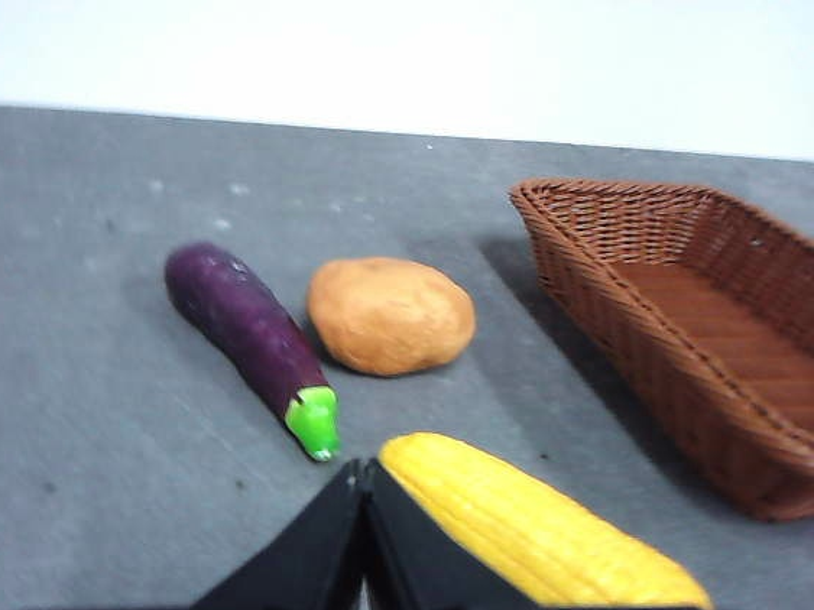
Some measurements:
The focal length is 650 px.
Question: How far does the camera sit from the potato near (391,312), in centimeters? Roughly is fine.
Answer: 33

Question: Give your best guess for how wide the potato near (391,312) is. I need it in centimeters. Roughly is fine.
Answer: 6

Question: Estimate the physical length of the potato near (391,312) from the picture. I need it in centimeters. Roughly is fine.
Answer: 9

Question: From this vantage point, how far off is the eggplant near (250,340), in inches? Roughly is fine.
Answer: 12

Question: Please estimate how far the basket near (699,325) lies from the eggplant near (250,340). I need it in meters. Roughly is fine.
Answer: 0.31

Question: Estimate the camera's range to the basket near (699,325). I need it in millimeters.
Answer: 445

